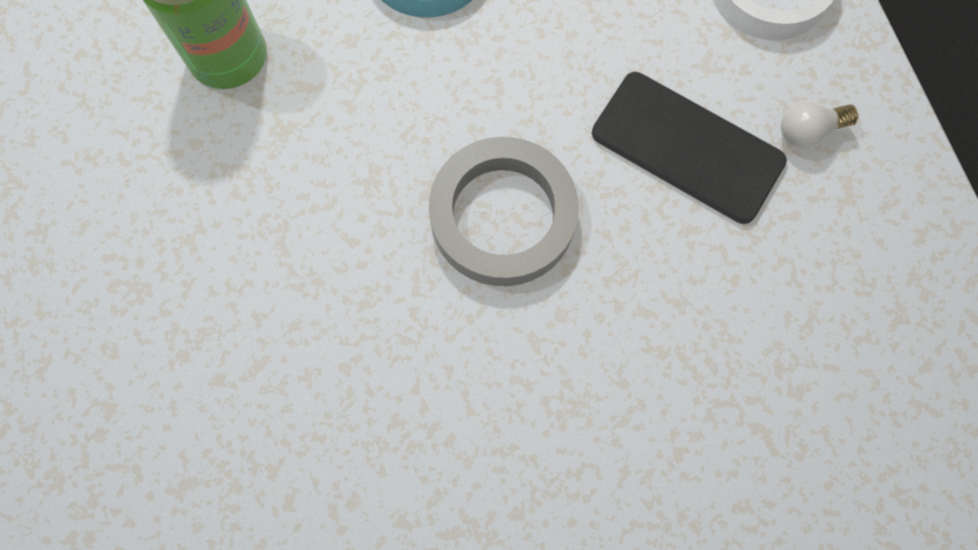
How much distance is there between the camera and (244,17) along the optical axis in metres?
0.607

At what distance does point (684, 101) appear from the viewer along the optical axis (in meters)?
0.655

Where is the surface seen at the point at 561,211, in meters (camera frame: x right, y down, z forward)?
(0.053, -0.047, 0.613)

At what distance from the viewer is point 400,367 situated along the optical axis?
1.985ft

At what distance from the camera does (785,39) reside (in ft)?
2.230

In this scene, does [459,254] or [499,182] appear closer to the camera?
[459,254]

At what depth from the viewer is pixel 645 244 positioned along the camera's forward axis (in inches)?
24.86

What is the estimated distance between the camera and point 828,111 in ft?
2.061

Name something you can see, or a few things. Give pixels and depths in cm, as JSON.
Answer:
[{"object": "bulb", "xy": [814, 123], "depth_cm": 62.1}, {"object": "phone", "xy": [689, 147], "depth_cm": 64.4}]

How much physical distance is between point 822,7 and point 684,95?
0.128 metres

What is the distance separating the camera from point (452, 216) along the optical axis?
2.006 feet

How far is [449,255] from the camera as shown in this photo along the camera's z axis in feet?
1.979

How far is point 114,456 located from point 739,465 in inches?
17.28

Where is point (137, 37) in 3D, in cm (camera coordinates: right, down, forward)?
(-28.5, -19.3, 67.8)

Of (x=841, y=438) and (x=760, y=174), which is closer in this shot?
(x=841, y=438)

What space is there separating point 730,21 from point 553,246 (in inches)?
9.86

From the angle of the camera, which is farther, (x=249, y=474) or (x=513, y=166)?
(x=513, y=166)

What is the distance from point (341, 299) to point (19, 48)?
341 millimetres
